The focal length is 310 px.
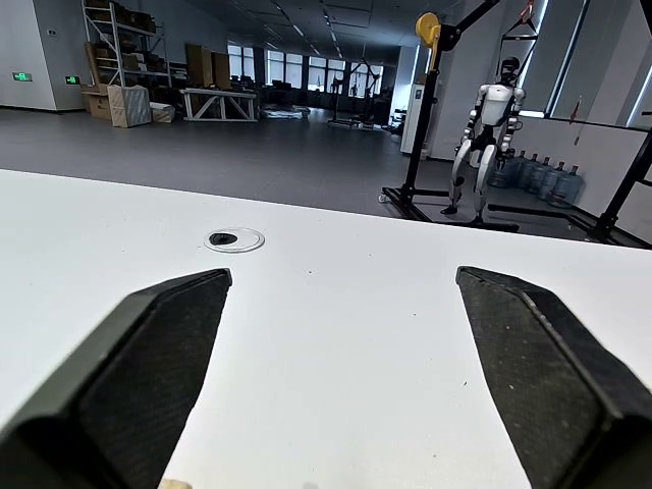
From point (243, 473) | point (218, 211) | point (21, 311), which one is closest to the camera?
point (243, 473)

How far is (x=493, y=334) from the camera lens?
0.08 meters

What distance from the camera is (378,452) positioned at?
0.490 feet

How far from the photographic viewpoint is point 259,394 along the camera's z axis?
169mm

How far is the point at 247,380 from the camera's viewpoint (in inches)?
6.93

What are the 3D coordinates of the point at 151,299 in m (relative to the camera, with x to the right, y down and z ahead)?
(-0.040, 0.008, 0.066)

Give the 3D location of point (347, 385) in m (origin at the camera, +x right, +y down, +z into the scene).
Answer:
(0.005, 0.074, 0.181)

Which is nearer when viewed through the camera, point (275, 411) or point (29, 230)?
point (275, 411)

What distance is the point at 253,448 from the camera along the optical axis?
0.14m

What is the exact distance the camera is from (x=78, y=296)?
0.729 ft

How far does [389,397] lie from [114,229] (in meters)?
0.31

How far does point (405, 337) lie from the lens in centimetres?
22.1

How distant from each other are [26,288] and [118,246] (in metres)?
0.08

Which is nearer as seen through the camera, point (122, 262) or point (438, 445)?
point (438, 445)

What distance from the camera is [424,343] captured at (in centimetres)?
21.8

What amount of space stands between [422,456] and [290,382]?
0.08 m

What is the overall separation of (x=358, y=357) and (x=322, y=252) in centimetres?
14.4

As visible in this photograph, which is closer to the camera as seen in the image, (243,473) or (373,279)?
(243,473)

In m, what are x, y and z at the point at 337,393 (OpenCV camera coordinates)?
(-0.001, 0.076, 0.176)

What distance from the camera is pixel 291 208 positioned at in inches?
16.58

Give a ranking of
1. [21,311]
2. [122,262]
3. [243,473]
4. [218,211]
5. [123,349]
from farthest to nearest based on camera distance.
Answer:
[218,211] → [122,262] → [21,311] → [243,473] → [123,349]

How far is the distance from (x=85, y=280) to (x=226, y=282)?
0.21m
